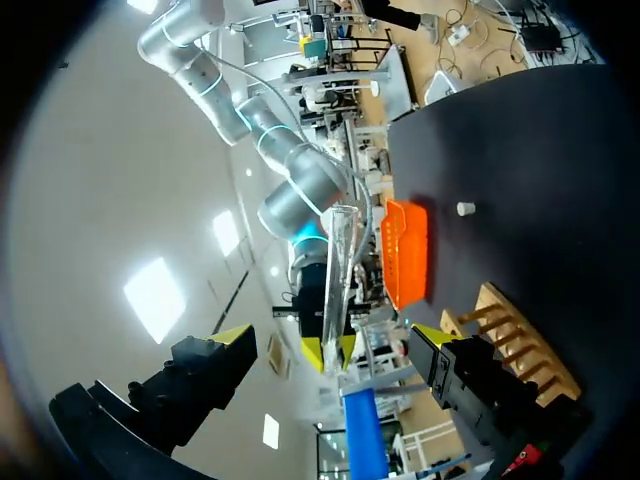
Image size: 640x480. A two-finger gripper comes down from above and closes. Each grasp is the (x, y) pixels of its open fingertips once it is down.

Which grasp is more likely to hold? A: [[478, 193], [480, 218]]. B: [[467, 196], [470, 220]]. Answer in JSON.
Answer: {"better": "B", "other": "misses"}

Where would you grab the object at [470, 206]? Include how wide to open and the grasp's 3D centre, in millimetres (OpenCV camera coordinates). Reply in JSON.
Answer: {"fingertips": [[468, 195], [471, 220]], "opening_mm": 41, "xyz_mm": [228, -69, 290]}

